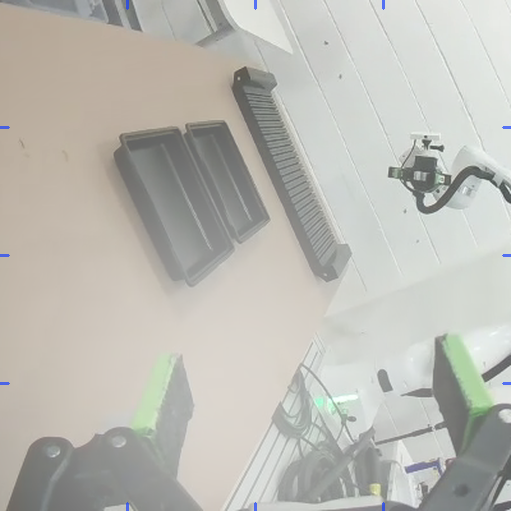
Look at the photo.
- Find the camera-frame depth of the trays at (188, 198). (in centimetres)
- Approx. 60.6 centimetres.
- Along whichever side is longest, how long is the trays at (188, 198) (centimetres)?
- Approx. 18.9 centimetres.
